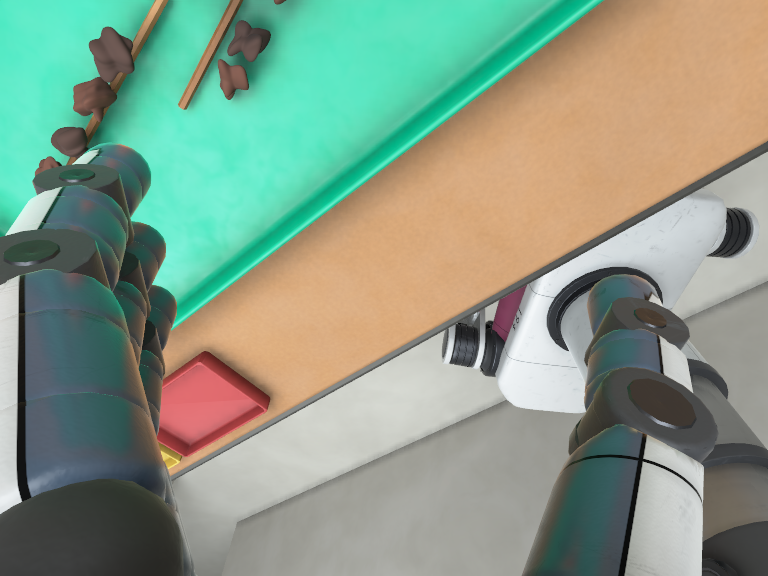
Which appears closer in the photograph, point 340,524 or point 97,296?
point 97,296

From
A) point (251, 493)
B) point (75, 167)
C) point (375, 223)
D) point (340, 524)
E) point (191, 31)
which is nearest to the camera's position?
point (75, 167)

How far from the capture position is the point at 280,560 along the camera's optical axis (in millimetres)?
1944

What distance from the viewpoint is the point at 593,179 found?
15.35 inches

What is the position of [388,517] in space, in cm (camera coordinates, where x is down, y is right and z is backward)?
(91.7, 1.8, -172.4)

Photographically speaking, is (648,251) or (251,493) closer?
(648,251)

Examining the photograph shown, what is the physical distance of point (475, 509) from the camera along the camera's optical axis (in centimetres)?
151.0

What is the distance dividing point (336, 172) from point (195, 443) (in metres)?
0.459

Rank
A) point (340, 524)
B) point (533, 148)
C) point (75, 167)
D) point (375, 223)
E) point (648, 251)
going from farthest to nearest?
point (340, 524)
point (648, 251)
point (375, 223)
point (533, 148)
point (75, 167)

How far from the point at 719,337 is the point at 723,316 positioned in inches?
3.35

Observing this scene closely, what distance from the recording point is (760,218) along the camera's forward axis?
1271 mm

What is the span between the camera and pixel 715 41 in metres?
0.327

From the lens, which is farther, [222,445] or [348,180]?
[222,445]

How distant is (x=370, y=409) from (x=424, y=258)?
1457 mm

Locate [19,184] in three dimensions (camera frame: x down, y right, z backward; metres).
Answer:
(-0.095, -0.336, -0.397)

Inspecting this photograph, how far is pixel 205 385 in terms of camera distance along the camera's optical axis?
1.806ft

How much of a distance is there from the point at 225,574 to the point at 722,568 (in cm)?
233.3

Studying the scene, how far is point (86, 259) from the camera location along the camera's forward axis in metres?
0.069

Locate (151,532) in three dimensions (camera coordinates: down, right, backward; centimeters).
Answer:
(2.3, -2.2, -4.1)

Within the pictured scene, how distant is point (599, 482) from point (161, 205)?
42.9 cm

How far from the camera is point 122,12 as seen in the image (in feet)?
1.045

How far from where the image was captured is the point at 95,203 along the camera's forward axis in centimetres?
8.7

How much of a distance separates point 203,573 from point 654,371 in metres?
3.390
